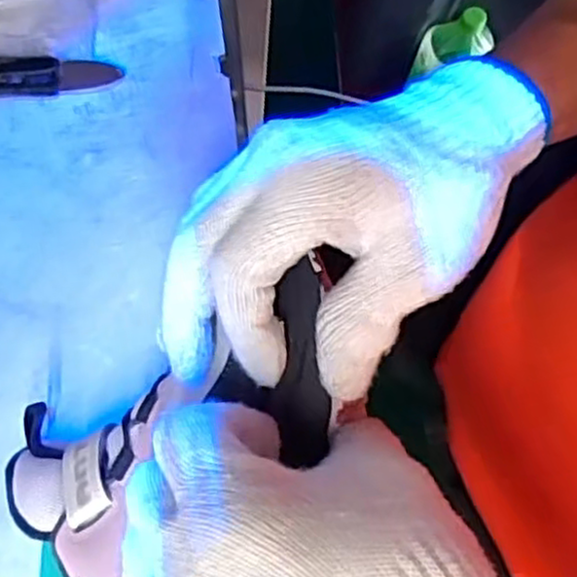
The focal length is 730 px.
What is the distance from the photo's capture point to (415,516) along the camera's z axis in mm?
243

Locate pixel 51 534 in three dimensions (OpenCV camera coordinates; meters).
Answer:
(-0.105, 0.108, 0.319)

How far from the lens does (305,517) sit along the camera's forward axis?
23.4 cm

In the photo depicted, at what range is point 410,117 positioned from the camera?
28.4cm

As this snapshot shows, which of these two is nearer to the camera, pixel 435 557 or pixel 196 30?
pixel 435 557

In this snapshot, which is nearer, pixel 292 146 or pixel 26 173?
pixel 292 146

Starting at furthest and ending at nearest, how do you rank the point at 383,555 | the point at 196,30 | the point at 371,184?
the point at 196,30 > the point at 371,184 > the point at 383,555

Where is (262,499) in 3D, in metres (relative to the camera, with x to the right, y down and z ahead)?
(-0.009, 0.065, 0.234)

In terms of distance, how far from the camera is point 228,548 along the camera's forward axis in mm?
225

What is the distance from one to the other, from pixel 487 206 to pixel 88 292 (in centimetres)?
21.6

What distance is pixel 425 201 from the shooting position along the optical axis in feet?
0.897

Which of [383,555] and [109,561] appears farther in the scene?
[109,561]

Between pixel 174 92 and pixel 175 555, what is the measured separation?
282mm

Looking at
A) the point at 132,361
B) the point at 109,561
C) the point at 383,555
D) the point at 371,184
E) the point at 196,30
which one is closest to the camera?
the point at 383,555

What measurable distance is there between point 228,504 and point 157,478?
4.2cm

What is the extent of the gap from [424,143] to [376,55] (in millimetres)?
796

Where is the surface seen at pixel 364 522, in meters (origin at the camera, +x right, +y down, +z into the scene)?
(0.022, 0.072, 0.237)

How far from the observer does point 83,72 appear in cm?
41.8

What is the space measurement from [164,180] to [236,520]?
0.765 feet

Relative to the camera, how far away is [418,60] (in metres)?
1.032

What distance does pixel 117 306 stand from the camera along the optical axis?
0.390 metres

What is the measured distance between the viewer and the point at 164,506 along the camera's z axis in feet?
0.829

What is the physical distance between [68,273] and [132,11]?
174 millimetres
